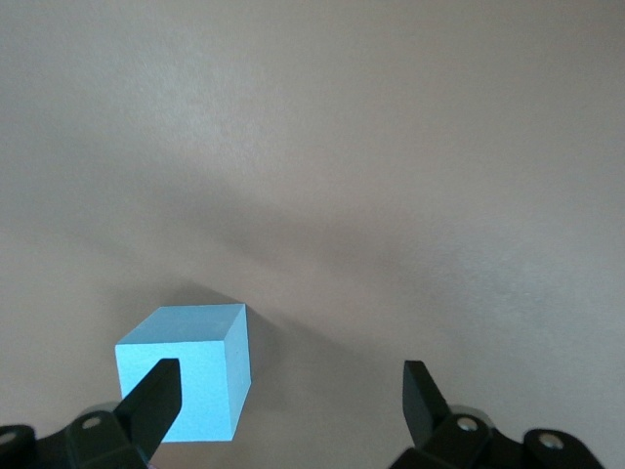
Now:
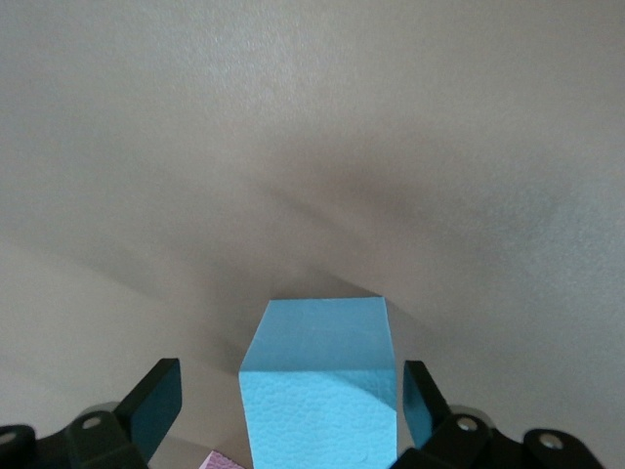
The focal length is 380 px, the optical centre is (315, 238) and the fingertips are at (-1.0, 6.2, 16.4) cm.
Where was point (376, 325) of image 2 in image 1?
[227, 318]
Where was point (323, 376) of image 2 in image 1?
[174, 346]
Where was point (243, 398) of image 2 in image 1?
[118, 365]
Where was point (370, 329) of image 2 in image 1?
[221, 320]
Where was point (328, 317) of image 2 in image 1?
[197, 315]
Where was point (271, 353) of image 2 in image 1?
[144, 334]
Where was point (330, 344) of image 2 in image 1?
[188, 329]
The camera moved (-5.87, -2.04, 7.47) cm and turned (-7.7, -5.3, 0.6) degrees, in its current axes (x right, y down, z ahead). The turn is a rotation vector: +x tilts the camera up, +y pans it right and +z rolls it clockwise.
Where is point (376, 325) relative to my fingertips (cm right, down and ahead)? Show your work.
Match in image 1: (227, 318)
Lens distortion: small
Without the rotation = (227, 318) rotated by (7.7, 5.3, -0.6) degrees = (265, 266)
Parallax in x = 265 - 376 = -111 px
Pixels from centre = 265 - 315 = -50 px
Depth = (focal length * move right - pixels from centre * move ahead) / parallax = (380 * (-5.87) - (-50) * 7.47) / (-111) = (-2230.6 - (-373.5)) / (-111) = -1857.1 / (-111) = 16.7 cm
Right of the camera = (x - centre x) * depth / focal length = (376 - 315) * 16.7 / 380 = 2.7 cm
Down from the camera = (y - centre y) * depth / focal length = (325 - 238) * 16.7 / 380 = 3.8 cm
From the fingertips = (right, down, depth) - fingertips = (2.7, 3.8, 16.7) - (-1.0, 6.2, 16.4) = (3.7, -2.4, 0.3) cm
Between the fingers? no
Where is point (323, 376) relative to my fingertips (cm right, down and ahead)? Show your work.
Match in image 1: (174, 346)
Lens distortion: small
Without the rotation = (174, 346) rotated by (7.7, 5.3, -0.6) degrees = (217, 291)
Parallax in x = 217 - 323 = -106 px
Pixels from centre = 217 - 315 = -98 px
Depth = (focal length * move right - pixels from centre * move ahead) / parallax = (380 * (-5.87) - (-98) * 7.47) / (-106) = (-2230.6 - (-732.06)) / (-106) = -1498.54 / (-106) = 14.1 cm
Right of the camera = (x - centre x) * depth / focal length = (323 - 315) * 14.1 / 380 = 0.3 cm
Down from the camera = (y - centre y) * depth / focal length = (376 - 238) * 14.1 / 380 = 5.1 cm
From the fingertips = (right, down, depth) - fingertips = (0.3, 5.1, 14.1) - (-1.0, 6.2, 16.4) = (1.3, -1.1, -2.3) cm
Between the fingers? maybe
